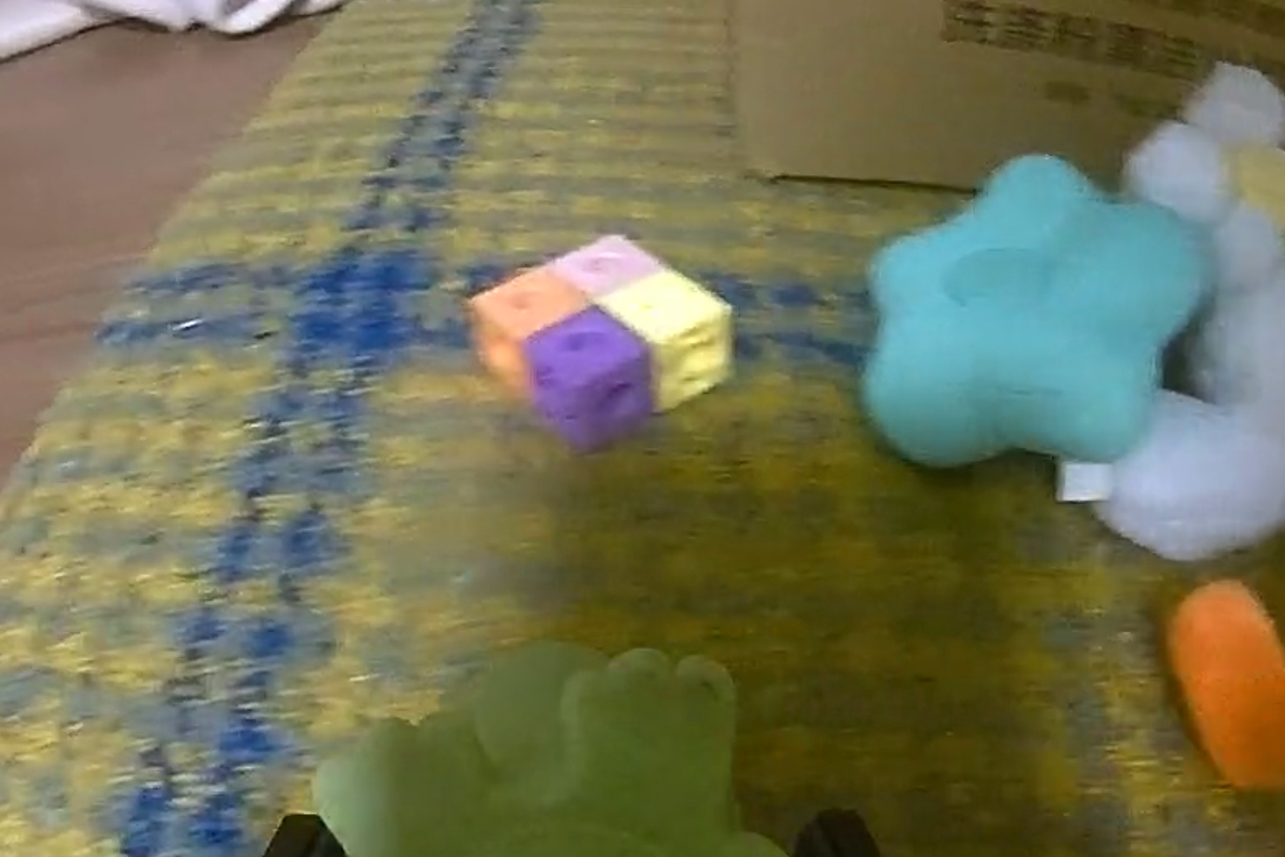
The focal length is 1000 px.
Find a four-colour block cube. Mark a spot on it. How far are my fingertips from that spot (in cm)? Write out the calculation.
Where the fingertips would meet: at (566, 837), depth ≈ 13.1 cm
Four-colour block cube: at (601, 334), depth ≈ 20.2 cm
Forward = object depth − fingertip depth = 20.2 − 13.1 = 7.1 cm
Right of the fingertips ≈ 0.7 cm
Down from the fingertips ≈ -8.5 cm
Distance = √(forward² + right² + down²) = √(7.1² + 0.7² + (-8.5)²) = 11.1 cm
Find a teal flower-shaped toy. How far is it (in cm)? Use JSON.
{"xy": [1031, 319], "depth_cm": 17.0}
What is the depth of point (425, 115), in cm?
31.5
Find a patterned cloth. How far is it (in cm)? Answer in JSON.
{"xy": [283, 511], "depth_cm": 20.4}
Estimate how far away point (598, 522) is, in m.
0.194
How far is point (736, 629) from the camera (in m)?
0.176
